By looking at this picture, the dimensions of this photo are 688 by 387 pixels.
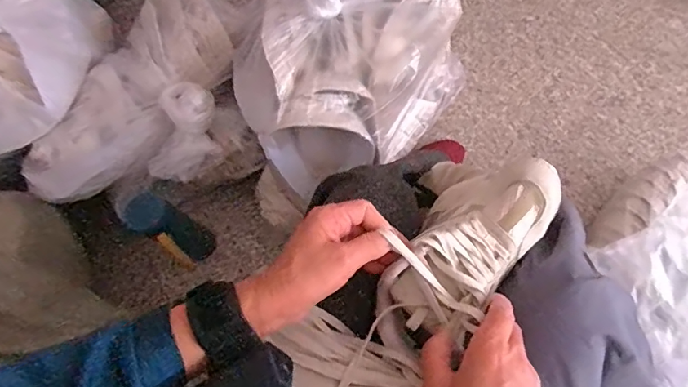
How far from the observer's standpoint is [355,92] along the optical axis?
71.2 centimetres

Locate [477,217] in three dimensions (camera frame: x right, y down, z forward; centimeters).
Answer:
(12.4, 2.2, 40.6)

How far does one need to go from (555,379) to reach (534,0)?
0.938m

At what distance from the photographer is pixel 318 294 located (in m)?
0.352

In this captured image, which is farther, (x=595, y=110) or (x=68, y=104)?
(x=595, y=110)

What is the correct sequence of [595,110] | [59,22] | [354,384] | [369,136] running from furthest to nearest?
[595,110] → [59,22] → [369,136] → [354,384]

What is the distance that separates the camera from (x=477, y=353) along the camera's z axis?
32.0 cm

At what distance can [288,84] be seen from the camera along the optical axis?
0.709 meters

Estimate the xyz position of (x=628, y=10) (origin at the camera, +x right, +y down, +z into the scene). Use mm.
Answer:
(664, -426, 982)

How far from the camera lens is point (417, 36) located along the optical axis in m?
0.771

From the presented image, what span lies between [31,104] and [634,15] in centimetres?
120.8

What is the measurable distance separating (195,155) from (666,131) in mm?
915

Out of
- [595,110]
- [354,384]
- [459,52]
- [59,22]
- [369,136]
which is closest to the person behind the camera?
[354,384]

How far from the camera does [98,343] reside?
330mm

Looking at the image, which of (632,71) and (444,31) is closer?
(444,31)

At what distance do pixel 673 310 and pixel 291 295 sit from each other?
59.4cm

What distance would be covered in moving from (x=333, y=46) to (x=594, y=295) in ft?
1.778

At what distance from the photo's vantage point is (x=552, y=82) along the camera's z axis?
942 millimetres

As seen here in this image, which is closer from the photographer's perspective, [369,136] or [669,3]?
[369,136]

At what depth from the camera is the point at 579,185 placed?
85.6 centimetres

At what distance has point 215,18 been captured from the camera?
0.802m

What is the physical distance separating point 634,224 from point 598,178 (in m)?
0.181

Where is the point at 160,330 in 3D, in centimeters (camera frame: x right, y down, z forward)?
(-13.0, 9.8, 34.3)
